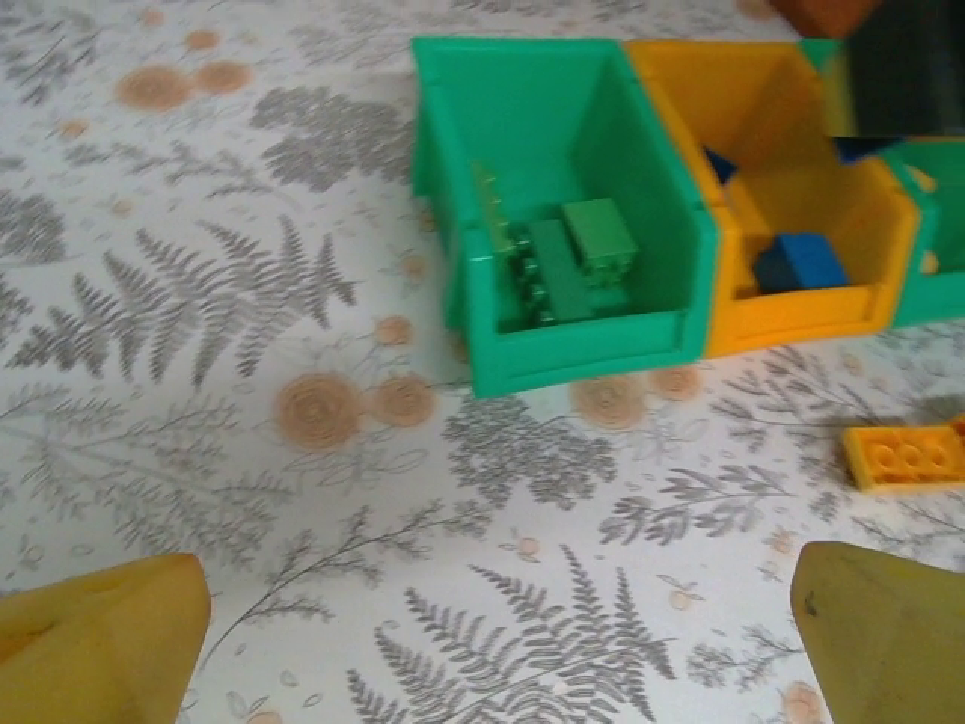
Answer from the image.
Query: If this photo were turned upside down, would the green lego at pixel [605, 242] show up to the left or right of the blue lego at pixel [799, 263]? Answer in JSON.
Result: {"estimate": "right"}
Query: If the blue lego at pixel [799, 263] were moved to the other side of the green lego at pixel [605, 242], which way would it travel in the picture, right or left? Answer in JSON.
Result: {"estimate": "left"}
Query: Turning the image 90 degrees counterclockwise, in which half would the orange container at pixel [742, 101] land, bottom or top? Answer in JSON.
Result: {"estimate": "top"}
